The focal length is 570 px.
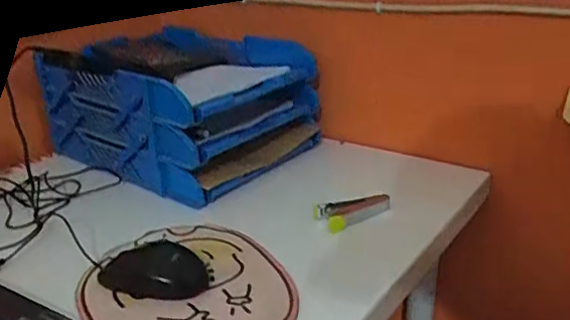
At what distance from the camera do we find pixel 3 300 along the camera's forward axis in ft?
1.684

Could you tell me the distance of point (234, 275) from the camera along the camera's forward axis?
1.848ft

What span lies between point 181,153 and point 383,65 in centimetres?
39.6

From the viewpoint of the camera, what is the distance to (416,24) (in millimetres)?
686

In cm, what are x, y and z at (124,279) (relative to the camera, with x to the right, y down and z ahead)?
(-15.1, 11.2, 54.0)

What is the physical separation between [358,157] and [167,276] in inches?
15.39

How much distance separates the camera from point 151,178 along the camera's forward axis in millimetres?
750

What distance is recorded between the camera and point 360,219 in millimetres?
653

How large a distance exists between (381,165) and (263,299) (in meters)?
0.375

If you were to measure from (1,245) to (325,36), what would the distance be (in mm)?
575

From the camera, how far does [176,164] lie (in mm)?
710

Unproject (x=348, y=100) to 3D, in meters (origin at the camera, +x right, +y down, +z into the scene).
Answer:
(0.129, -0.120, 1.153)

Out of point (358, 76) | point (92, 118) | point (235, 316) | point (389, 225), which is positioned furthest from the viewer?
point (358, 76)

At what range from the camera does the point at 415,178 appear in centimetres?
86.1

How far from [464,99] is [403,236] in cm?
31.8

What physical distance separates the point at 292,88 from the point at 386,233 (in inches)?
10.46

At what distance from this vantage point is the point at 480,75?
79.0 centimetres

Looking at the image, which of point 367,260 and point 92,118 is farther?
point 92,118

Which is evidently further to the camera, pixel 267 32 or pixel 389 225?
pixel 267 32

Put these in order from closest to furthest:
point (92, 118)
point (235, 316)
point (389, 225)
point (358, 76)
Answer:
point (235, 316) < point (389, 225) < point (92, 118) < point (358, 76)

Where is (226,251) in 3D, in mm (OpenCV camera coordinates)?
(-62, 96, 605)

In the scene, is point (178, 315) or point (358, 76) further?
point (358, 76)

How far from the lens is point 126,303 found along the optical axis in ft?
1.729
